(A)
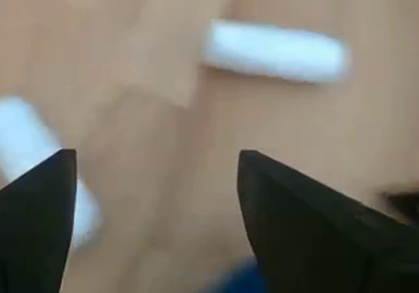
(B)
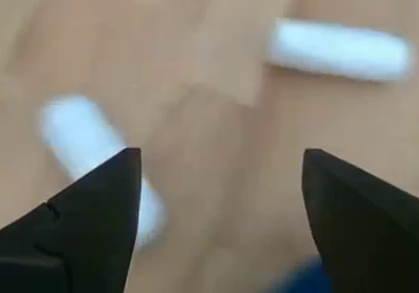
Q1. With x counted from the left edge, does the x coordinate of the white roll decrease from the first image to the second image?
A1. no

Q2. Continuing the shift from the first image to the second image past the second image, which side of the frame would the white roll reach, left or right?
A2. right

